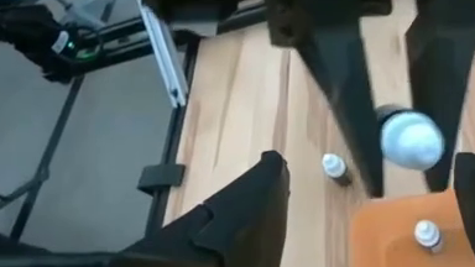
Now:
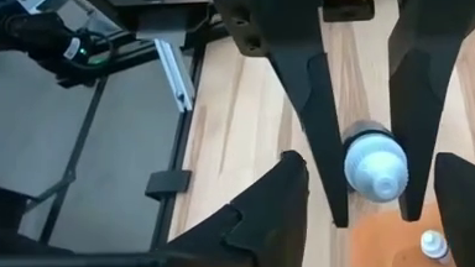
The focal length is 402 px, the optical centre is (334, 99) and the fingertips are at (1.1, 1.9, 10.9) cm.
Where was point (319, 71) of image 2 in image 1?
[356, 55]
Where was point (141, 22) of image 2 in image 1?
[177, 13]
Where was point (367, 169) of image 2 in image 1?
[408, 140]
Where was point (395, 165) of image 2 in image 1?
[434, 137]
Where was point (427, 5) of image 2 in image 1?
out of view
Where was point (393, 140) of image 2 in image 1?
[427, 117]
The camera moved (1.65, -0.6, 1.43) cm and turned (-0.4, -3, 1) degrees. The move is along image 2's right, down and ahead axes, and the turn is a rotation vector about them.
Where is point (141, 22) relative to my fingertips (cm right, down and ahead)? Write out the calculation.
Same point in image 1: (177, 13)
Lens distortion: small
With the camera's turn undone = (177, 13) rotated by (0.4, 3, -1) degrees = (199, 14)
Shift in x = 199 − 141 = 58 px
Pixels from centre = 199 − 334 = -135 px
Depth = (focal length × move right − pixels from centre × move ahead) ÷ shift = (402 × 1.65 − (-135) × 1.43) ÷ 58 = (663.3 − (-193.05)) ÷ 58 = 856.35 ÷ 58 = 14.8 cm
Right of the camera = (x − centre x) × depth ÷ focal length = (141 − 334) × 14.8 ÷ 402 = -7.1 cm
Down from the camera = (y − centre y) × depth ÷ focal length = (22 − 99) × 14.8 ÷ 402 = -2.8 cm
From the fingertips = (right, down, depth) − fingertips = (-7.1, -2.8, 14.8) − (1.1, 1.9, 10.9) = (-8.2, -4.7, 3.9) cm
Would closing now pinch that exact spot? no
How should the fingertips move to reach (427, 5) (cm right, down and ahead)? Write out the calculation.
Same point in image 1: out of view, so can't triangulate
Depth by eye ≈ 12.0 cm
Right of the camera = (x − centre x) × depth ÷ focal length = (427 − 334) × 12.0 ÷ 402 = 2.8 cm
Down from the camera = (y − centre y) × depth ÷ focal length = (5 − 99) × 12.0 ÷ 402 = -2.8 cm
From the fingertips = (right, down, depth) − fingertips = (2.8, -2.8, 12.0) − (1.1, 1.9, 10.9) = (1.7, -4.7, 1.1) cm
Would closing now pinch that exact spot? no
